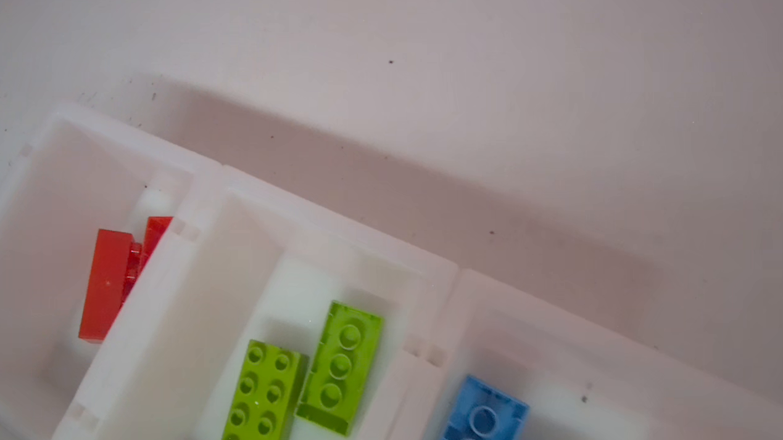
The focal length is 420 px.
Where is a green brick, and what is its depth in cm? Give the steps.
Position in the image: (258, 424)
Edge pixels: (232, 401), (292, 418)
Size in the image = √((292 − 232)² + (418 − 401)²) = 62 px
True size ≈ 3.4 cm
Depth = focal length × true size / size in the image = 420 × 3.4 / 62 = 23.0 cm
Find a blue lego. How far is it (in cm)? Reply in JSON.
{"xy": [485, 424], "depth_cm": 19.9}
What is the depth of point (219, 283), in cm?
21.6
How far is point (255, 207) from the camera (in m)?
0.198
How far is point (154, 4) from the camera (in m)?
0.355
